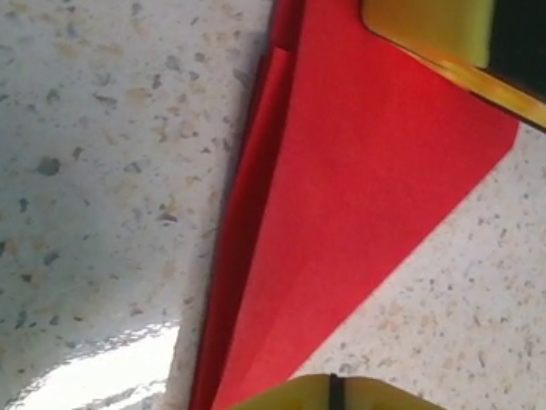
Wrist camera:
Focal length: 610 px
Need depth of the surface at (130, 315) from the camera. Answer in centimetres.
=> 12.2 centimetres
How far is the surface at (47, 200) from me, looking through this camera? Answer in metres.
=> 0.111 metres
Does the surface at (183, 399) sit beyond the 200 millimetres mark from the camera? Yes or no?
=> no
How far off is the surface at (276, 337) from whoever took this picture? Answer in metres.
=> 0.141 metres
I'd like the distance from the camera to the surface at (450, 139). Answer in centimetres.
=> 16.6 centimetres
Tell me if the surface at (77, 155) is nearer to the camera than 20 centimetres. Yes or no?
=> yes
